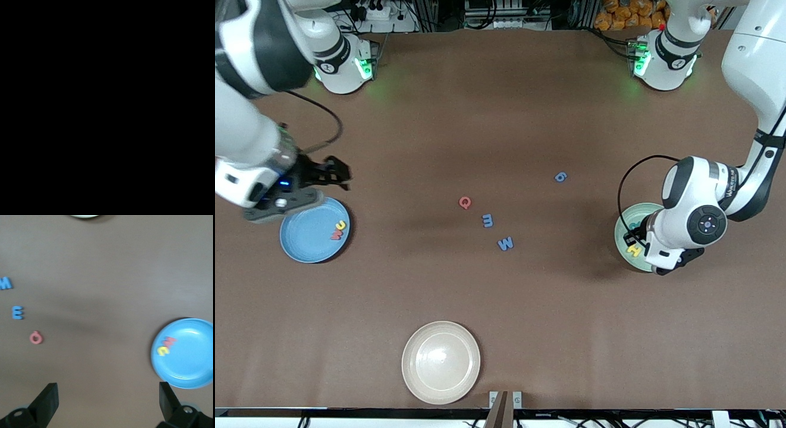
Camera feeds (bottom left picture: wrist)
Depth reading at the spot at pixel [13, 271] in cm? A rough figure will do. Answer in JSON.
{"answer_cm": 49}
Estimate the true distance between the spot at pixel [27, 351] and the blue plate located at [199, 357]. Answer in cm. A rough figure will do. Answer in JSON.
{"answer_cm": 49}
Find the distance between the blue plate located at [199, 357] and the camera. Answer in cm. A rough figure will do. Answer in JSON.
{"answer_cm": 45}
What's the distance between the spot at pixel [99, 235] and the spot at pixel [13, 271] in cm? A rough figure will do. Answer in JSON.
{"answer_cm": 25}
